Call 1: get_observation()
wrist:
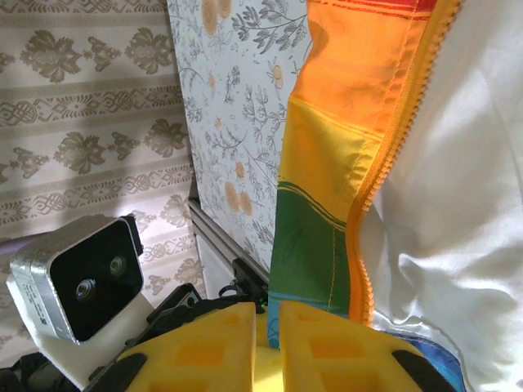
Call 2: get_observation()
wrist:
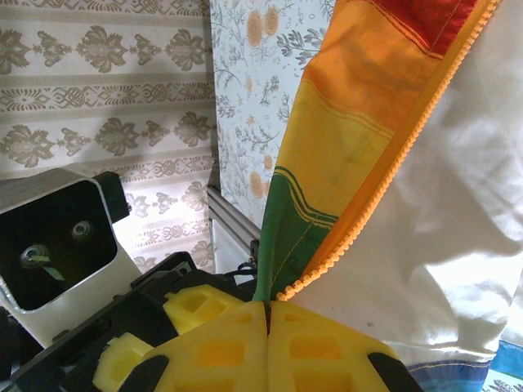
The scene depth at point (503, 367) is 199 millimeters.
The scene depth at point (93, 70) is 508 millimeters.
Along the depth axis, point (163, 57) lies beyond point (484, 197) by 368 millimeters.
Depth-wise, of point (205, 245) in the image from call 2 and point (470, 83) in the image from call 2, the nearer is point (470, 83) in the image from call 2.
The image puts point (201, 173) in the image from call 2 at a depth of 660 millimeters.
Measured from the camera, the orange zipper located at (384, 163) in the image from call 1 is 154 millimeters away.
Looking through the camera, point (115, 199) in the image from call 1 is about 549 millimeters away.
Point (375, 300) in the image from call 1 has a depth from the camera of 212 millimeters.
